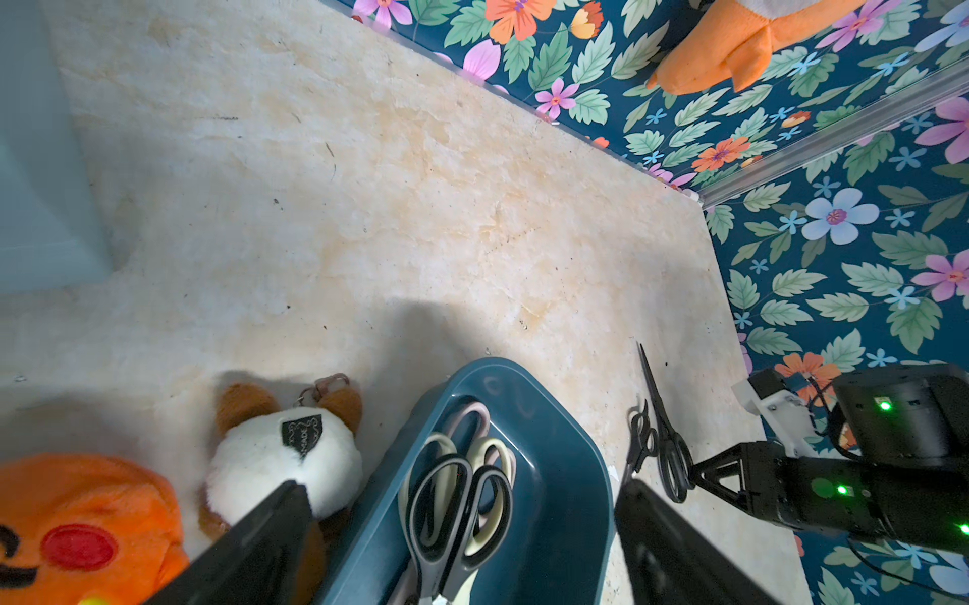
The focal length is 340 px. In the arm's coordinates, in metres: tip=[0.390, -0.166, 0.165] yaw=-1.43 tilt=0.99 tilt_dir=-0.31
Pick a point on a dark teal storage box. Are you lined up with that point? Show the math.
Dark teal storage box: at (556, 497)
Going straight down, the gripper lands at: (335, 471)
Offset right in the picture ≈ 0.163 m
Offset up in the picture ≈ -0.021 m
Picture right, in the arm's axes = (cos(yaw), sin(yaw)) = (cos(-1.43), sin(-1.43)) = (0.140, -0.990)
Picture up, in the arm's axes = (-sin(yaw), cos(yaw)) = (0.990, 0.140)
Move = offset right * picture right + offset up * picture up = 0.163 * (0.140, -0.990) + (-0.021) * (0.990, 0.140) = (0.002, -0.164) m
Goal = tip + move = (0.390, -0.166) + (0.002, -0.164) = (0.392, -0.330) m
Distance to move = sqrt(0.002^2 + (-0.164)^2) = 0.164 m
Lined up (within 0.02 m)? 0.164 >= 0.02, so no
